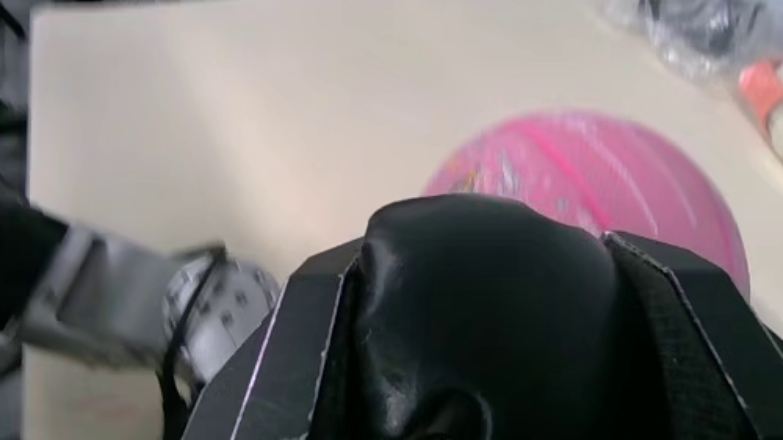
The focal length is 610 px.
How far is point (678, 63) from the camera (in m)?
0.690
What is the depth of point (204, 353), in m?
0.278
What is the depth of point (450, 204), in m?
0.085
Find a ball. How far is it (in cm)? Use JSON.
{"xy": [595, 173], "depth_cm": 26.5}
